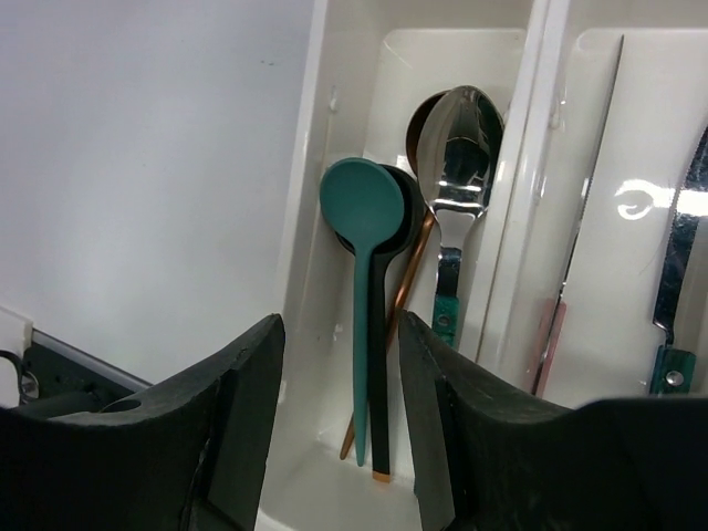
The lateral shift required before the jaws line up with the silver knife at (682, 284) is 147 mm right.
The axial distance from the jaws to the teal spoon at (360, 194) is 75 mm.
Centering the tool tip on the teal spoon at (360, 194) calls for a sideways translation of 7 mm right.
